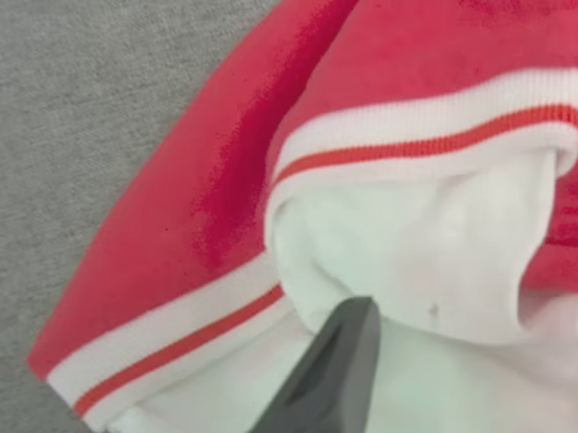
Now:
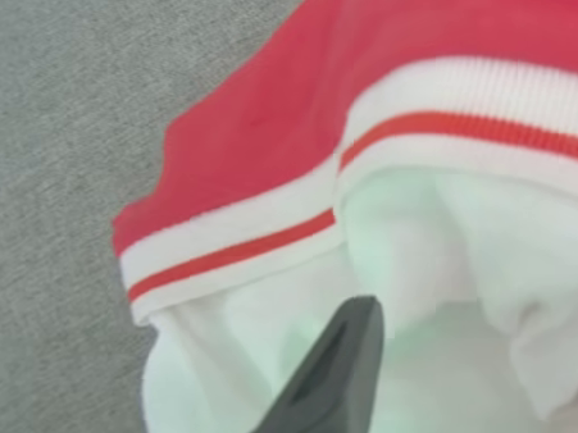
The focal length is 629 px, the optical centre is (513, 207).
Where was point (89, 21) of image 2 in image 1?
out of view
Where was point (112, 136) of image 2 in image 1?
out of view
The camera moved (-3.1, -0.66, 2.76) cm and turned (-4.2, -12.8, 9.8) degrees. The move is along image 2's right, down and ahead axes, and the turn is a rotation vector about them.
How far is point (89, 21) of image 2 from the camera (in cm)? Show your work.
Match in image 1: out of view, so can't triangulate
Depth ≈ 19.1 cm
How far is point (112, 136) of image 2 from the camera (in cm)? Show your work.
Match in image 1: out of view, so can't triangulate
Depth ≈ 18.0 cm
